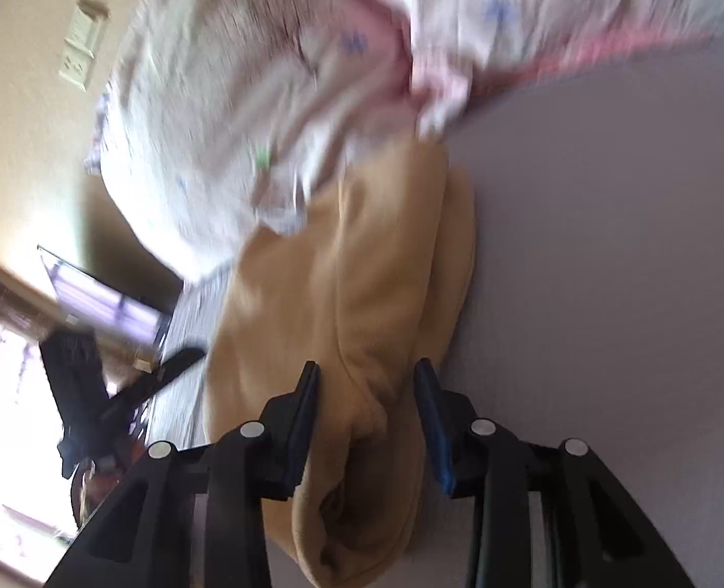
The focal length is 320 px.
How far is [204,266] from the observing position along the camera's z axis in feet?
1.429

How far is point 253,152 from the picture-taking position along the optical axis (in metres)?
0.260

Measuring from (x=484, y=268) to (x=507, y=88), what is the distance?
0.533ft

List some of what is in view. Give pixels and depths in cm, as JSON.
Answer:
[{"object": "pillows", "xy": [244, 109], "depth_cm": 23.0}, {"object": "tan garment", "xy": [348, 284], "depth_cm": 15.5}]

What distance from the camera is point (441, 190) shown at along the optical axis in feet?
0.523

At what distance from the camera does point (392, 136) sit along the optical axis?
23.4 cm

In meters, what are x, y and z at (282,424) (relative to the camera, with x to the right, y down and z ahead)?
(-0.027, 0.044, 0.097)

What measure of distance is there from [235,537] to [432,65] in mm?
274

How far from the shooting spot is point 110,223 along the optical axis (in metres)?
0.636

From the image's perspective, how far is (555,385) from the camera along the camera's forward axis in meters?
0.110

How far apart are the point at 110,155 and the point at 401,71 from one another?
40.1 centimetres

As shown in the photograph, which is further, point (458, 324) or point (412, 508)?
point (458, 324)

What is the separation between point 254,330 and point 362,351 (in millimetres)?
106

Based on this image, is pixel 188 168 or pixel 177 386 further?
pixel 177 386

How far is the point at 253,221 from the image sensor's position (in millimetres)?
329

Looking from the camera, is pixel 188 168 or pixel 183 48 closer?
pixel 183 48

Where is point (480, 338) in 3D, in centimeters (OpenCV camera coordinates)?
(5.7, 2.1, 14.5)

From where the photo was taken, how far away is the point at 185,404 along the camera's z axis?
38.3cm
